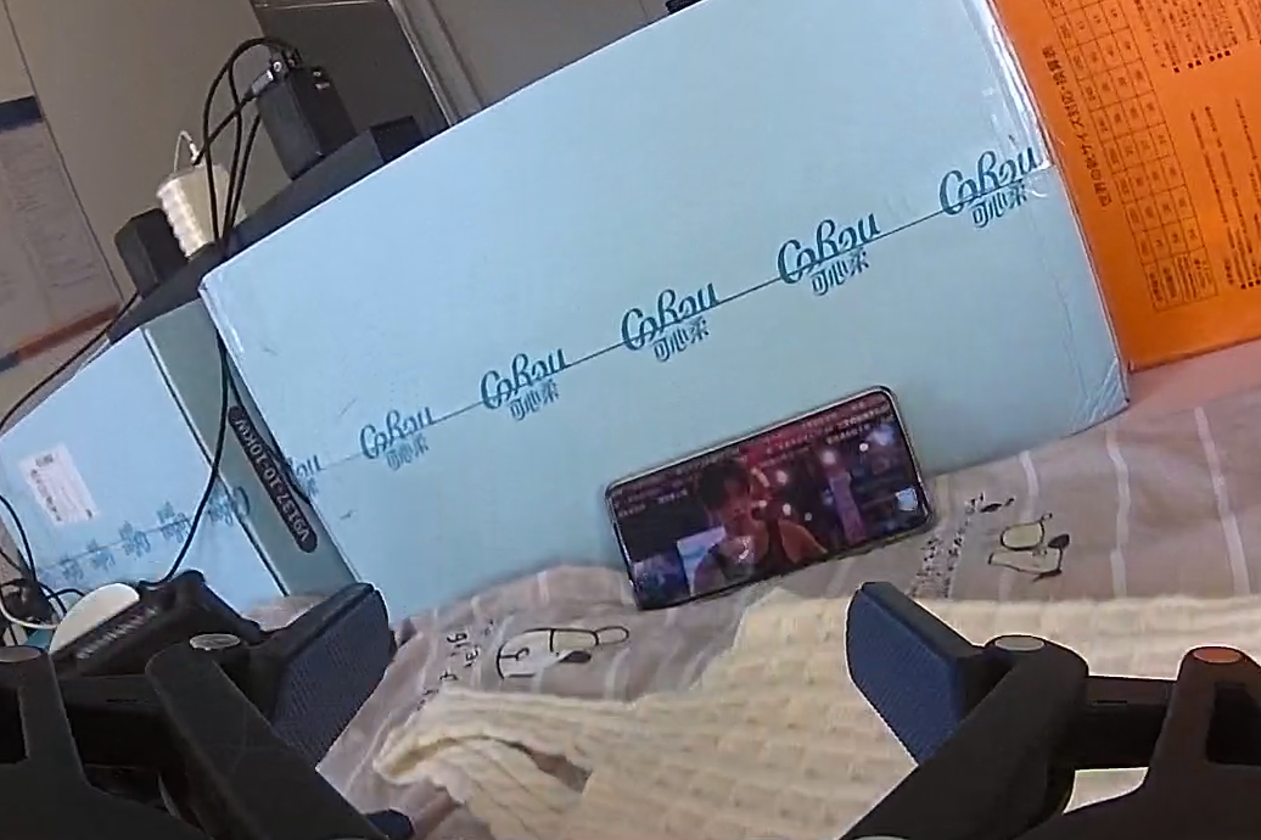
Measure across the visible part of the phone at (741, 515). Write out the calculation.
Real size ~ 16.1 cm
Endpoints: (623, 558), (912, 454)
Apparent size = sqrt((912 - 623)**2 + (558 - 454)**2) = 307 px
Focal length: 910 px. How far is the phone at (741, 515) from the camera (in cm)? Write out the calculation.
Distance = focal length * real size / apparent size = 910 * 16.1 / 307 = 47.7 cm
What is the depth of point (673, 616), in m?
0.454
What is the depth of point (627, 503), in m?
0.488
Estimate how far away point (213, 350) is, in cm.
60.2
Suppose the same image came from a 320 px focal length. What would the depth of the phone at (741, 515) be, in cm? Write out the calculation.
Distance = focal length * real size / apparent size = 320 * 16.1 / 307 = 16.8 cm
